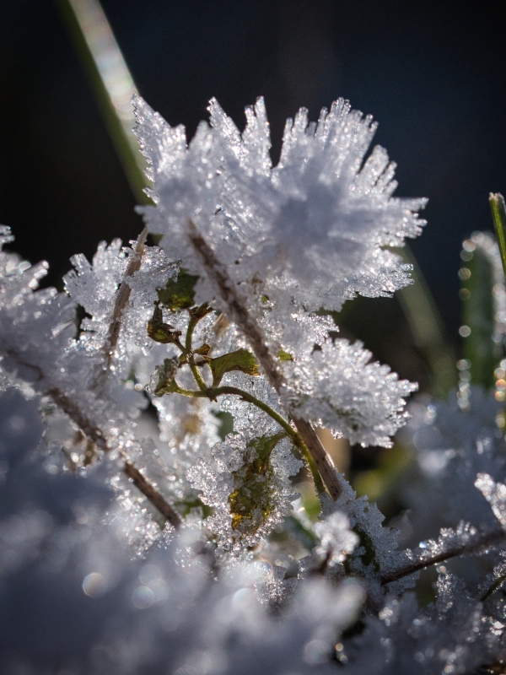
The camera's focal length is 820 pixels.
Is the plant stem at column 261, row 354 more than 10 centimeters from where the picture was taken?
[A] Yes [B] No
B
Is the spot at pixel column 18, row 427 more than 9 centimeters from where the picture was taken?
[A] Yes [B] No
B
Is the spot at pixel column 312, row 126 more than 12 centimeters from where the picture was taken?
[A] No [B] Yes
A
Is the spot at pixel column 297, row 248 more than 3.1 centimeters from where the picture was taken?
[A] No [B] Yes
B
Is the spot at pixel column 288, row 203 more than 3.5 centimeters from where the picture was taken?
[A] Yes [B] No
A
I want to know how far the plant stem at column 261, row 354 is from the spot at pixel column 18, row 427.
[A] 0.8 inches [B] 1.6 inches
A
